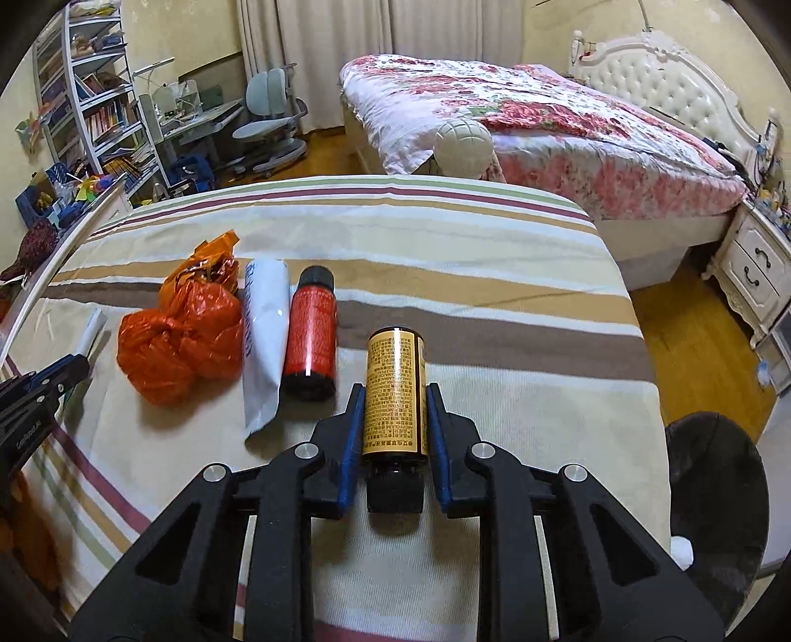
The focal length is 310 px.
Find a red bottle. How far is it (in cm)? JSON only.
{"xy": [311, 336], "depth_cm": 12.7}
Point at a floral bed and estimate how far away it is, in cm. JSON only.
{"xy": [519, 114], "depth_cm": 46.6}
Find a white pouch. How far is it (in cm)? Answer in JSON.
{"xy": [261, 336], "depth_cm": 12.2}
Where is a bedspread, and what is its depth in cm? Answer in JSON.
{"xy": [494, 345], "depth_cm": 14.5}
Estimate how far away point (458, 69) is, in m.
1.374
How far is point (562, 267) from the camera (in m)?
0.181
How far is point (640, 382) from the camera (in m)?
0.123
